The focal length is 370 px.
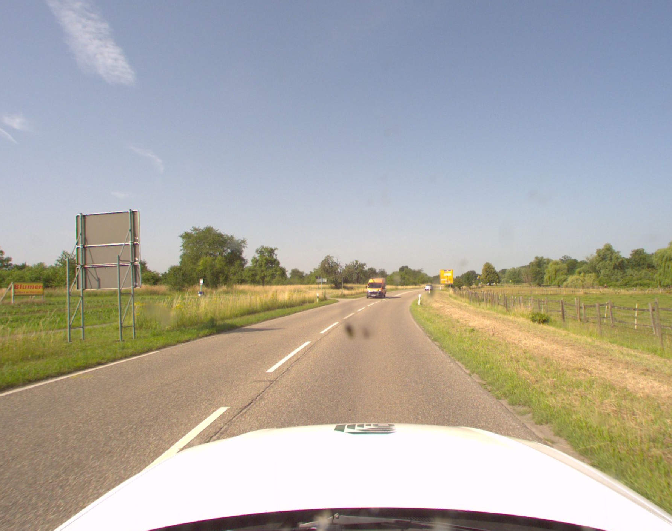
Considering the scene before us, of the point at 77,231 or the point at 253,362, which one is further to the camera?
the point at 77,231

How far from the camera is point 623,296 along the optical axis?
65.4 m

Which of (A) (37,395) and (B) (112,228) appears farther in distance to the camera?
(B) (112,228)

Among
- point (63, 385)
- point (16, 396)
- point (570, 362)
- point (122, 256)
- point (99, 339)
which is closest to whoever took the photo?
point (16, 396)

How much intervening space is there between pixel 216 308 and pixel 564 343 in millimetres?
14996

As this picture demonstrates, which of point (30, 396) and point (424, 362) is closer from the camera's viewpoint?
point (30, 396)

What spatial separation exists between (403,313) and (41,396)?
18.5m

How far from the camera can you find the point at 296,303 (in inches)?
1137

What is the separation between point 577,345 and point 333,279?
66.2 m

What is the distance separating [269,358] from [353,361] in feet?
6.23

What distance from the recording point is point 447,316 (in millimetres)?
18547

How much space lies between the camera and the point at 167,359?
26.4 ft

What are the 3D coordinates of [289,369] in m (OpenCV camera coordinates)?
(-0.85, 1.94, 6.87)

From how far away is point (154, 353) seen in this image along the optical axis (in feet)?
30.0

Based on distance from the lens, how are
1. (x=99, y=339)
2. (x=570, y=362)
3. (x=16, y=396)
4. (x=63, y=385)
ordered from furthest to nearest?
(x=99, y=339) → (x=570, y=362) → (x=63, y=385) → (x=16, y=396)

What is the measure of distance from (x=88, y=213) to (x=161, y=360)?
671 cm

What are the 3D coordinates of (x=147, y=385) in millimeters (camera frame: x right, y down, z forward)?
(-2981, 1893, 5949)

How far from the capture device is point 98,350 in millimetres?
9540

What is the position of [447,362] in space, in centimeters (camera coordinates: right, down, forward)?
(228, 194, 717)

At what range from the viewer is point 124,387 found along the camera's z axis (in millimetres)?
5838

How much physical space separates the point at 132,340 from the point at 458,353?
9.10m

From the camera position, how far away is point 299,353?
8.45m

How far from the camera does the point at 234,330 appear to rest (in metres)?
14.1
